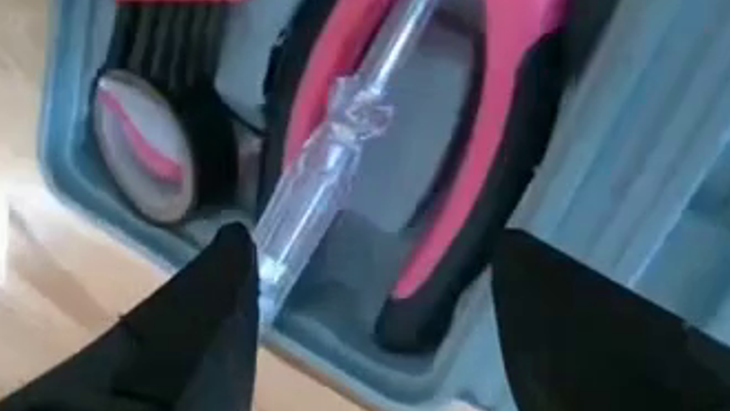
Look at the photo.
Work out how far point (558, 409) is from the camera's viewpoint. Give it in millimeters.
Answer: Around 88 mm
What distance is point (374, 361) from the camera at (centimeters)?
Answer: Around 17.0 cm
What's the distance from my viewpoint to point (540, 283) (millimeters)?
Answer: Around 91 mm
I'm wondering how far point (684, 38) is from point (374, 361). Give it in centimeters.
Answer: Around 9.5 cm
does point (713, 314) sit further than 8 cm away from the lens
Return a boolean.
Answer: True
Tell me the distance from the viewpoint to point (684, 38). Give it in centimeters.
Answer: Around 11.8 cm
